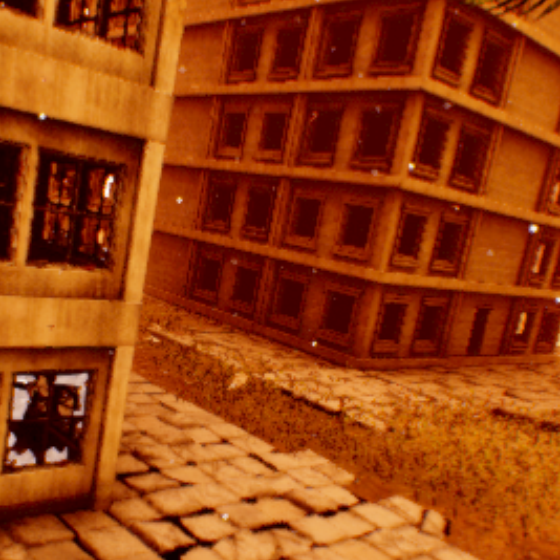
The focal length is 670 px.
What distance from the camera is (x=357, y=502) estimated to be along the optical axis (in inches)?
494

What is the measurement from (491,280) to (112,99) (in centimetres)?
2296

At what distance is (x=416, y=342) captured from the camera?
2614 cm

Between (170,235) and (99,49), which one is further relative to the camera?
(170,235)

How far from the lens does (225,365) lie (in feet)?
66.5

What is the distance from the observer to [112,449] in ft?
32.8

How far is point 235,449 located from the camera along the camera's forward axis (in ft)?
45.8

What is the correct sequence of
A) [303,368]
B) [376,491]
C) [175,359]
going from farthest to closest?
[303,368]
[175,359]
[376,491]

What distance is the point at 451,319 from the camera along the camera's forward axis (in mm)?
27055

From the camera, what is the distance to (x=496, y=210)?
89.6ft

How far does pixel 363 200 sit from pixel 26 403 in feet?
49.5

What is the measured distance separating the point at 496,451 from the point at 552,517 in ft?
8.73

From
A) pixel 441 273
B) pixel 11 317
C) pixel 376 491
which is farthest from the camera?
pixel 441 273

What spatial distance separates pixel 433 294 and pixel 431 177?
4533 mm

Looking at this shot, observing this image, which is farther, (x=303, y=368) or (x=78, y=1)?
(x=78, y=1)

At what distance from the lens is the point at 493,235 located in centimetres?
2843

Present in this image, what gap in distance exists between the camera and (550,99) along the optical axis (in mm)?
29213

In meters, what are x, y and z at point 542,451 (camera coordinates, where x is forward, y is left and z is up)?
(15.00, -5.53, -3.79)

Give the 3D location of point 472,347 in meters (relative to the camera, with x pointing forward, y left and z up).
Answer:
(31.82, -8.56, -3.25)

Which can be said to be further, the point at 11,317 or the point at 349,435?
the point at 349,435

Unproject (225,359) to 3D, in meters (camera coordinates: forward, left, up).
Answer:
(20.53, 1.78, -2.55)

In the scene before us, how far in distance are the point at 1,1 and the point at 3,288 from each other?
8.01 m

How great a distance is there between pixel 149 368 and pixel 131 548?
1017 centimetres
